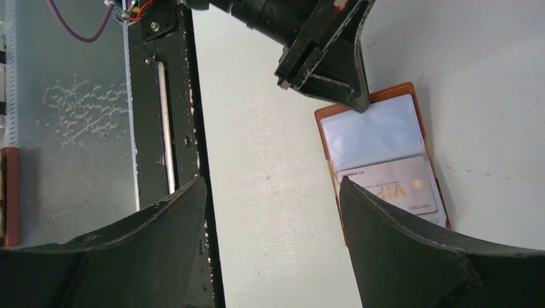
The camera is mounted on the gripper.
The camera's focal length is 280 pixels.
Should a helper move the card holder at (375, 137) left or right, as seen here, to put it in line with the gripper?
=> left
In the camera view, which horizontal direction from the gripper is the white VIP card at (396, 179) in?
=> right
